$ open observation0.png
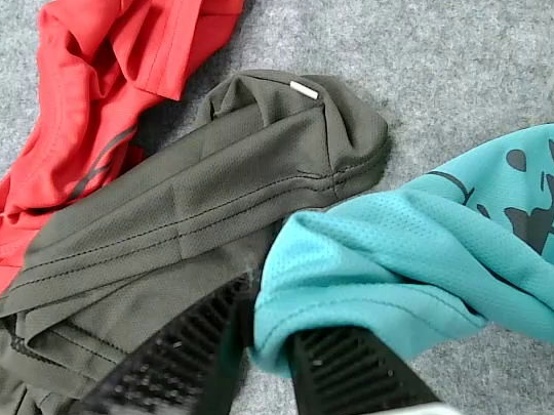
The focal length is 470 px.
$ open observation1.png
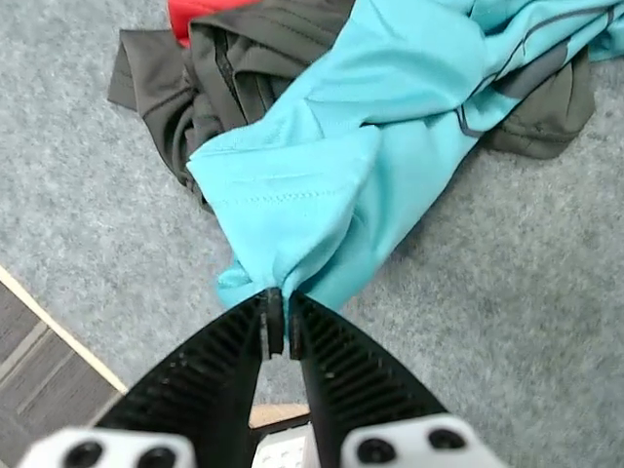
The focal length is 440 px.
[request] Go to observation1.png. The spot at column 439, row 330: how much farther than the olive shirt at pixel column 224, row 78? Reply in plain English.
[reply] The range offset of the spot at column 439, row 330 beyond the olive shirt at pixel column 224, row 78 is 48 mm.
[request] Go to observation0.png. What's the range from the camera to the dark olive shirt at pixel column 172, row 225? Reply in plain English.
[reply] The distance between the camera and the dark olive shirt at pixel column 172, row 225 comes out to 219 mm.
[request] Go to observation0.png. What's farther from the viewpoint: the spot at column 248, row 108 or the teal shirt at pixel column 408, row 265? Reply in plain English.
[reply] Of the spot at column 248, row 108 and the teal shirt at pixel column 408, row 265, the more remote from the camera is the spot at column 248, row 108.
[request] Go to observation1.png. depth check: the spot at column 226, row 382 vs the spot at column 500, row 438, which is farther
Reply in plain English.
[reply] For the spot at column 226, row 382 versus the spot at column 500, row 438, the deeper object is the spot at column 500, row 438.
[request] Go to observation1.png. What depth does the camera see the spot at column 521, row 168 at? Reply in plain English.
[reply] The spot at column 521, row 168 is at a depth of 251 mm.
